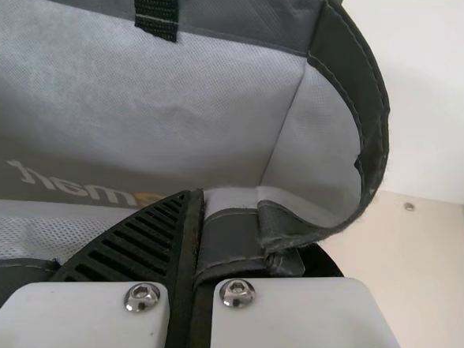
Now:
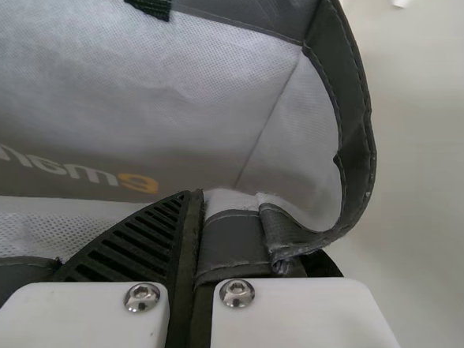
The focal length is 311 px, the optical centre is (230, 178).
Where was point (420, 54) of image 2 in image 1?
out of view
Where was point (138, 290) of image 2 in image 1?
on the gripper
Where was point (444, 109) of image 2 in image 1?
out of view
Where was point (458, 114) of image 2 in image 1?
out of view
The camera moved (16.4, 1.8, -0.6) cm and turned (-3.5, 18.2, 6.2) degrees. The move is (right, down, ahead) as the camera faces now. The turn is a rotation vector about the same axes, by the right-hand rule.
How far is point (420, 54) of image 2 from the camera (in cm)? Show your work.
In image 1: out of view, so can't triangulate
Depth by eye ~ 33.2 cm
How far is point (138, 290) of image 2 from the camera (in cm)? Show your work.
In image 1: it moves with the camera, so can't triangulate
Depth by eye ~ 6.5 cm
